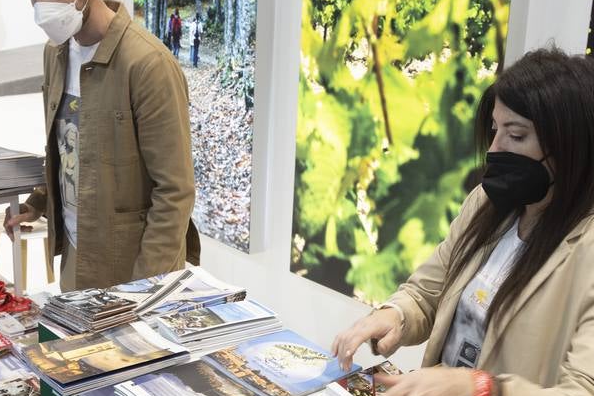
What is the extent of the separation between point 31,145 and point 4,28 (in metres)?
2.46

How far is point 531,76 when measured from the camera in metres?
1.36

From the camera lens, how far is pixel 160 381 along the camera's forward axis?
4.67 feet

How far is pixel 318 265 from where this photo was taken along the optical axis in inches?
151

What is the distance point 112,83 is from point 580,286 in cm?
149

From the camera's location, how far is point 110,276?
8.33ft

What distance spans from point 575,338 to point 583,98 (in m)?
0.37

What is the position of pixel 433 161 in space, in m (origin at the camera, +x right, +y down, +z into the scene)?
(0.51, -0.14, 3.24)

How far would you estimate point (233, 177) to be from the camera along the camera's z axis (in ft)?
13.6

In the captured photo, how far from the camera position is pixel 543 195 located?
1388 mm

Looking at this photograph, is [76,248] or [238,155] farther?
[238,155]

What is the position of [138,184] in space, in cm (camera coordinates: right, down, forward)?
(-48, -4, 249)

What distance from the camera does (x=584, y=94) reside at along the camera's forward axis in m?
1.34

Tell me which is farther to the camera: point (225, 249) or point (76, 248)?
point (225, 249)

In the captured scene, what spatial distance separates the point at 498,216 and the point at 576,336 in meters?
0.30

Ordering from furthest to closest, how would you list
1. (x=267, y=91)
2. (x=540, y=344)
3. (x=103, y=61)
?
(x=267, y=91), (x=103, y=61), (x=540, y=344)

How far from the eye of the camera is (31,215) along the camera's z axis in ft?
9.36

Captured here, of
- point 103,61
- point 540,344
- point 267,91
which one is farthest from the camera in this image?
point 267,91

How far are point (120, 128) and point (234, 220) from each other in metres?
1.82

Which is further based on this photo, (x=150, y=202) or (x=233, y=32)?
(x=233, y=32)

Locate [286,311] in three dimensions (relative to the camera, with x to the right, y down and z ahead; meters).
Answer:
(-0.06, 0.56, 4.15)

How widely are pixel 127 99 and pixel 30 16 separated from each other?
7690mm

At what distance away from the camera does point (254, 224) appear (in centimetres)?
410
